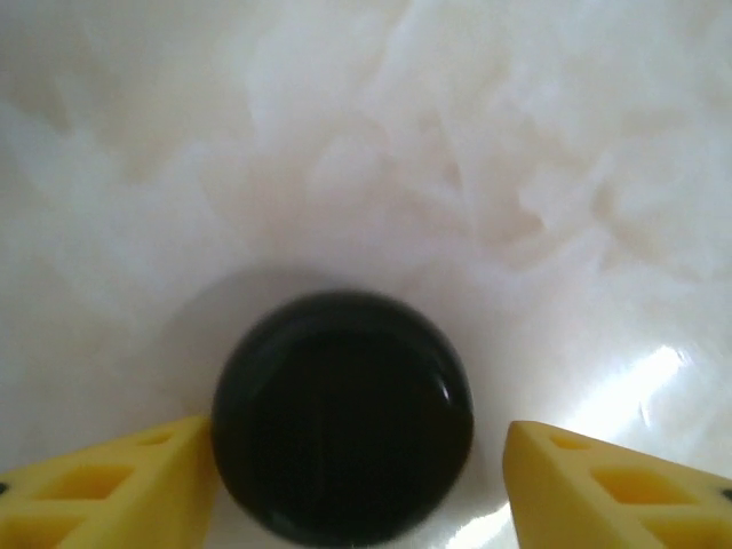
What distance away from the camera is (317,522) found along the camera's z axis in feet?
0.255

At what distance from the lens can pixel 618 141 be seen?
0.100 meters

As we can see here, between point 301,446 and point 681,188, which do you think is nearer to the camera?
point 301,446

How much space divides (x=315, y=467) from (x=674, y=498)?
0.054 metres

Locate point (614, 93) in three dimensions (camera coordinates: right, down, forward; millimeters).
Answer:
(58, -42, 100)

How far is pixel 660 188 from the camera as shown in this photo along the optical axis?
0.102 meters

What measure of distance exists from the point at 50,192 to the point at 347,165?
6.1 centimetres

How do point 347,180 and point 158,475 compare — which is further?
point 347,180

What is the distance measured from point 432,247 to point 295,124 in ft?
0.128

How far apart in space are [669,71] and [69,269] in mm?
138

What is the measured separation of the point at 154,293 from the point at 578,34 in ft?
0.353

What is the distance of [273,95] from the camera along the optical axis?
9.3 centimetres

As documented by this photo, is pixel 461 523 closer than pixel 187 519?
No

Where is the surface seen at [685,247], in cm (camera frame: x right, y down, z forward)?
(7.6, -0.7, 10.3)

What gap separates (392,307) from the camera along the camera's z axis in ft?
0.272

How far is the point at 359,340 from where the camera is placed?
0.256ft

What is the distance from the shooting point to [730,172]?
0.103 metres

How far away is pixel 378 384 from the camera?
78 mm

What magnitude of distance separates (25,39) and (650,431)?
0.159 meters

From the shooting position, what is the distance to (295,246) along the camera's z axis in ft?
0.312

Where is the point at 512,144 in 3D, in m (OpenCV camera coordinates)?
(0.034, -0.029, 0.098)
